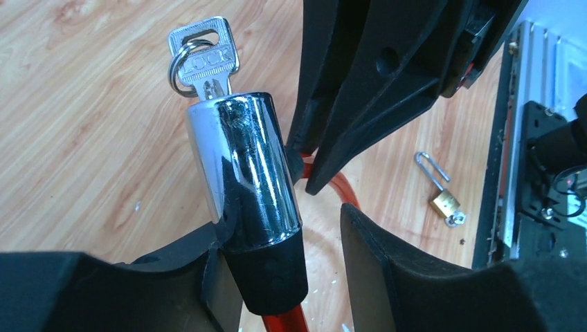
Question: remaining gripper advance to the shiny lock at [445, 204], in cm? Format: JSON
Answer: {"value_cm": 11.7}

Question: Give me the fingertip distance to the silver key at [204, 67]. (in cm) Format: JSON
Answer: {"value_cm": 8.4}

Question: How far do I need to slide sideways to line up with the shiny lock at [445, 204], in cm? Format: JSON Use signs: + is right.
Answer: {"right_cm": 17.3}

